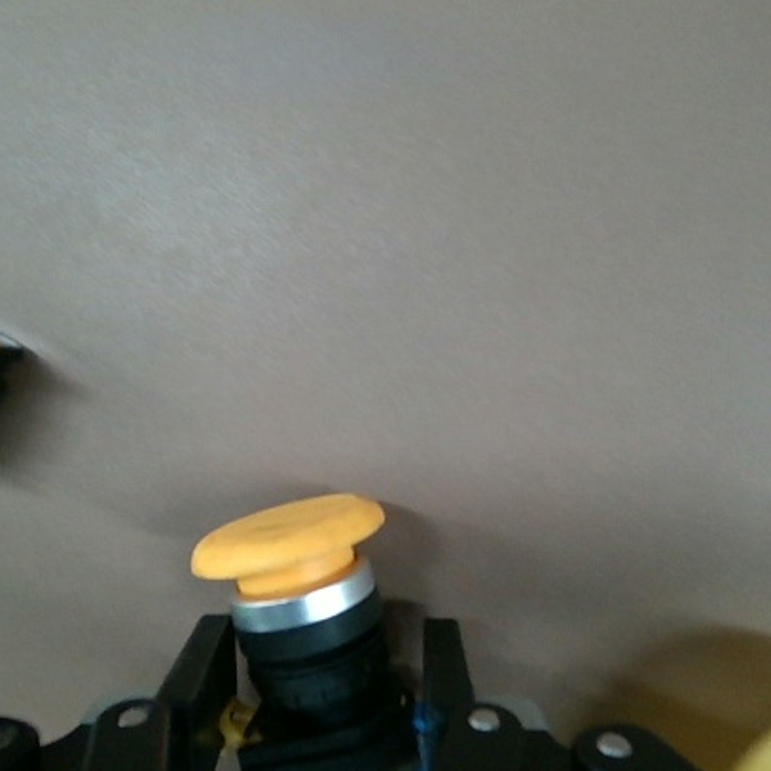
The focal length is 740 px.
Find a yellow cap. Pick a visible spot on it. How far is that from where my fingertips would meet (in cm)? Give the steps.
Where the fingertips would meet: at (333, 661), depth ≈ 16.4 cm
Yellow cap: at (286, 552), depth ≈ 13.6 cm
Forward = object depth - fingertip depth = 13.6 - 16.4 = -2.8 cm
Right of the fingertips ≈ -0.7 cm
Down from the fingertips ≈ -3.1 cm
Distance = sqrt(forward^2 + right^2 + down^2) = sqrt((-2.8)^2 + (-0.7)^2 + (-3.1)^2) = 4.2 cm
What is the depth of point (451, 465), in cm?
16.5
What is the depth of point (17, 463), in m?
0.17
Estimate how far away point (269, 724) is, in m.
0.14
